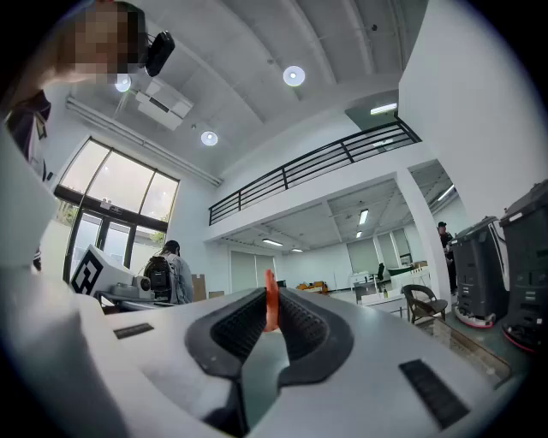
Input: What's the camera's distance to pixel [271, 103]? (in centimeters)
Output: Roughly 309.1 centimeters
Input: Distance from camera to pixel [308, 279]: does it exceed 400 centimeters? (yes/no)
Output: Yes
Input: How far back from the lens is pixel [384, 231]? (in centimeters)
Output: Roughly 507.5 centimeters
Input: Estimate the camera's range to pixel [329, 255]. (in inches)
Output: Roughly 241.7 inches
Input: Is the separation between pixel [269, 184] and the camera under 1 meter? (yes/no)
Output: No
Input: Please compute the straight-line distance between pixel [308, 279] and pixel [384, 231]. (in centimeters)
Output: Roughly 451.5 centimeters
